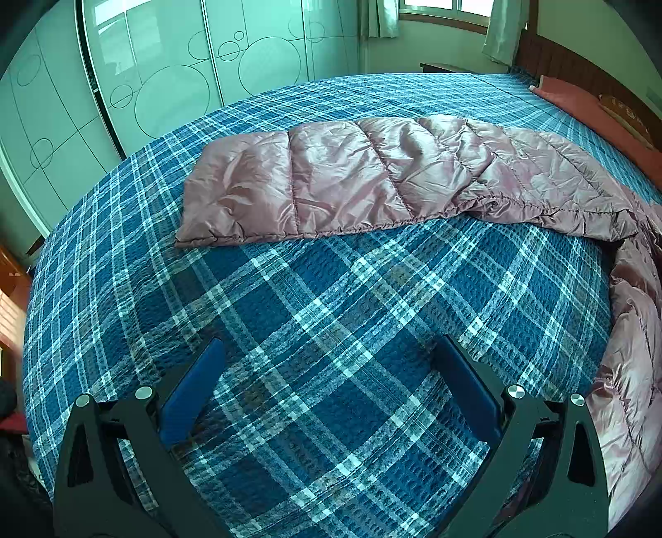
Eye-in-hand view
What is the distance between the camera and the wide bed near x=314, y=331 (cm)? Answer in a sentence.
I'd say 14cm.
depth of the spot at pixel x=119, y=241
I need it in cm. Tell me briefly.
Looks like 19cm.
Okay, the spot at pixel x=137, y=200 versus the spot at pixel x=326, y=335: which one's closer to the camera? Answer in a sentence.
The spot at pixel x=326, y=335 is closer.
